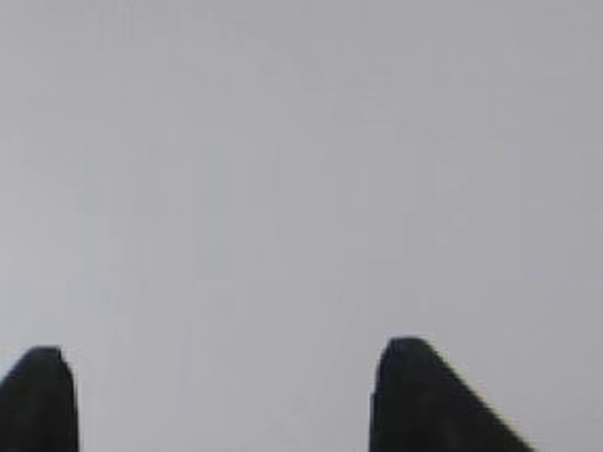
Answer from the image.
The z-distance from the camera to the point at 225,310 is 15.2 inches.
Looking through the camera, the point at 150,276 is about 15.4 inches away.
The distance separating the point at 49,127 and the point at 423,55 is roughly 6.3 inches.
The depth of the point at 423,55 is 17.4 inches.
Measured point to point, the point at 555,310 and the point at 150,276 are 6.0 inches apart.
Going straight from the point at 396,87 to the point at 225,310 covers 4.8 inches.
